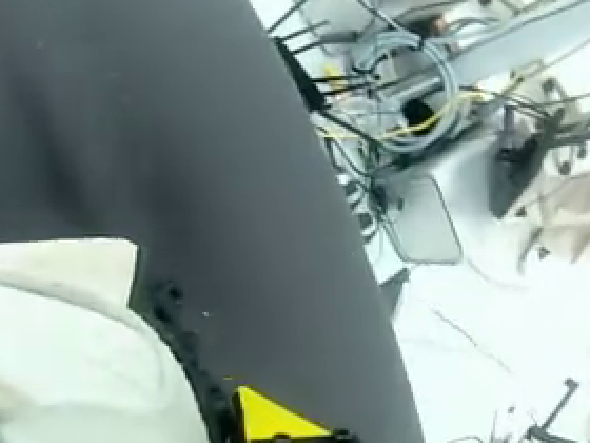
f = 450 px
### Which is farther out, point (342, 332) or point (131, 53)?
That would be point (342, 332).

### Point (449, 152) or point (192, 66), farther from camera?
Point (449, 152) sits farther back.

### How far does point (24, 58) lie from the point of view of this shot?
20.4 cm or so.

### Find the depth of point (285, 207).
Roughly 27.0 cm from the viewpoint.

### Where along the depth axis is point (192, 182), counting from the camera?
About 24.5 cm from the camera.

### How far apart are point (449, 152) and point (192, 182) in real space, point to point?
I'd say 82.5 cm.

